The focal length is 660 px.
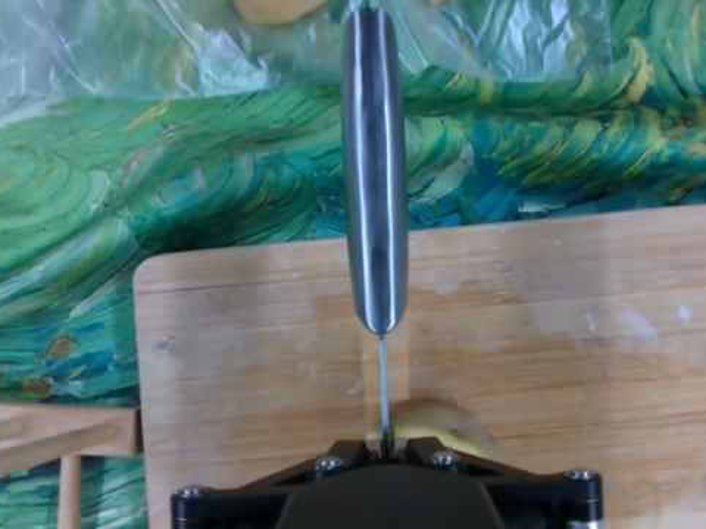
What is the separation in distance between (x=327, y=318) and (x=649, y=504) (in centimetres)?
17.0

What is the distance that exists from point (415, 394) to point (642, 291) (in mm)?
116

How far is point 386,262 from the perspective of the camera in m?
0.141

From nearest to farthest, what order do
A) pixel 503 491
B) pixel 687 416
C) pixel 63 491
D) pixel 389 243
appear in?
pixel 503 491
pixel 389 243
pixel 687 416
pixel 63 491

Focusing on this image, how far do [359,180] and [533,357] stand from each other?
17.0 centimetres

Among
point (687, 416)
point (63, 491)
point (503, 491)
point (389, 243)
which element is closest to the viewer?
point (503, 491)

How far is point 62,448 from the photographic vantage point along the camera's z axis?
0.800ft

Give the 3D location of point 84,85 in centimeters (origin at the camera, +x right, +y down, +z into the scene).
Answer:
(-13.3, -9.0, 31.5)

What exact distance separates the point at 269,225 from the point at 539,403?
15.4 centimetres

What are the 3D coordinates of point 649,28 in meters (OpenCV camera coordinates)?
(0.151, -0.120, 0.294)

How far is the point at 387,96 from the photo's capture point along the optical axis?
0.136m

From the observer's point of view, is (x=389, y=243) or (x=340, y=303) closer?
(x=389, y=243)

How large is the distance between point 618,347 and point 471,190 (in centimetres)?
10.2

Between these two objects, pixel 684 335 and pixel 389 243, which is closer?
pixel 389 243

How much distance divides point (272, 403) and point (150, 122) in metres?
0.153

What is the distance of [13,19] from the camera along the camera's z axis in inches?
12.35

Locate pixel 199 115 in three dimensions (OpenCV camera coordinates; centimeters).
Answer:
(-7.6, -7.5, 30.8)

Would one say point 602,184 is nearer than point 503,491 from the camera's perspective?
No

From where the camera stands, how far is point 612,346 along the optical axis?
0.887 ft

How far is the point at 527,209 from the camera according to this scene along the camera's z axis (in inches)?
11.61

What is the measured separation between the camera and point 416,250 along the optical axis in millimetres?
283

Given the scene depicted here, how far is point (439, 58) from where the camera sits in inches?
11.76

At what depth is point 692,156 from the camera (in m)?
0.271
